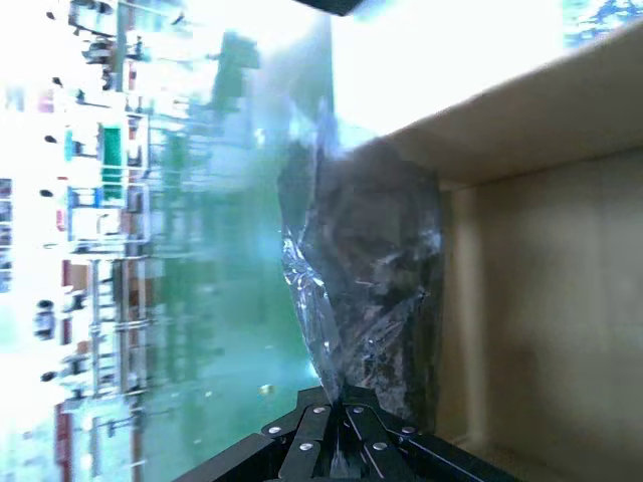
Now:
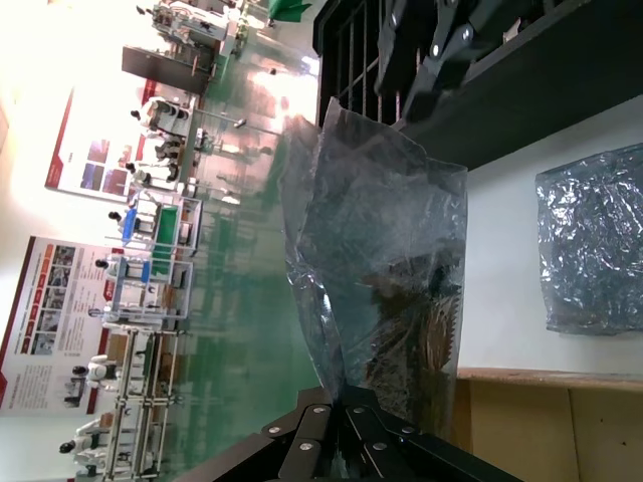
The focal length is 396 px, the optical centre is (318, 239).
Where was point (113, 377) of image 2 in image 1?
[81, 306]
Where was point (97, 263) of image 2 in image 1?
[42, 193]
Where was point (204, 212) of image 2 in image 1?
[152, 129]
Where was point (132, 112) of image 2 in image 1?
[46, 14]
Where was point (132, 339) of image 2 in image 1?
[94, 268]
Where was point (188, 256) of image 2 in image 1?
[141, 177]
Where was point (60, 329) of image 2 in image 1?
[15, 266]
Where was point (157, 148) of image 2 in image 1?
[83, 53]
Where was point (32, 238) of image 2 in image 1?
out of view
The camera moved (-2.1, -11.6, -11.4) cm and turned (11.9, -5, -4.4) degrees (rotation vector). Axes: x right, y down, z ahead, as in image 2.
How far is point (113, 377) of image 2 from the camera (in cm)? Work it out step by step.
Same point in image 1: (81, 306)
Lens distortion: small
Without the rotation = (81, 306) rotated by (-11.9, 5, 4.4) degrees = (107, 372)
Disparity in x = 107 − 113 = -6 px, too small to triangulate
Estimated depth ≈ 601.4 cm
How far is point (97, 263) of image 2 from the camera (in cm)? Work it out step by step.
Same point in image 1: (42, 193)
Lens distortion: small
Without the rotation = (42, 193) rotated by (-11.9, 5, 4.4) degrees = (93, 257)
Disparity in y = 257 − 263 = -6 px, too small to triangulate
Estimated depth ≈ 625.5 cm
